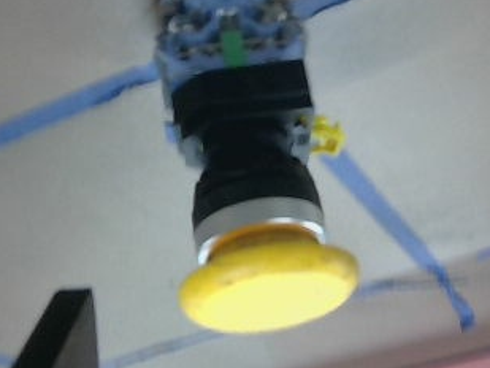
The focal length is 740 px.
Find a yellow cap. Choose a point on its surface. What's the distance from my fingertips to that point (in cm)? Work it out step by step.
Where the fingertips would meet: pixel (315, 295), depth ~ 15.9 cm
Yellow cap: pixel (271, 279), depth ~ 14.7 cm
Forward = object depth - fingertip depth = 14.7 - 15.9 = -1.2 cm
Right of the fingertips ~ -0.9 cm
Down from the fingertips ~ -0.6 cm
Total distance = sqrt(forward**2 + right**2 + down**2) = sqrt((-1.2)**2 + (-0.9)**2 + (-0.6)**2) = 1.6 cm
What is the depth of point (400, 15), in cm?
20.5
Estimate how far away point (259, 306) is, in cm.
15.8
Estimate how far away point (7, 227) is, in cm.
27.9
